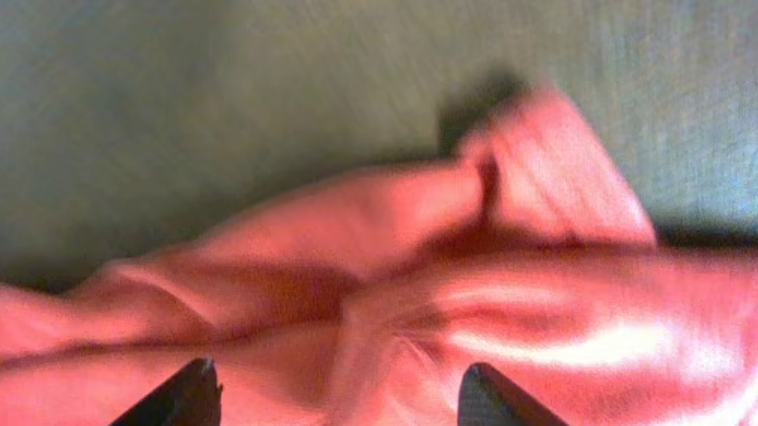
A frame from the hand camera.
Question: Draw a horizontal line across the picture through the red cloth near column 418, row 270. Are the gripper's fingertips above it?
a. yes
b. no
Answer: b

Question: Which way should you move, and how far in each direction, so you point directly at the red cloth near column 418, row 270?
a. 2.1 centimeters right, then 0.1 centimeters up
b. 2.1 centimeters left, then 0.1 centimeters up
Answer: a

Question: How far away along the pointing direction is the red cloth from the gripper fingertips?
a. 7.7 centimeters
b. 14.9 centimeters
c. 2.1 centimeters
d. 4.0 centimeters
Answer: d

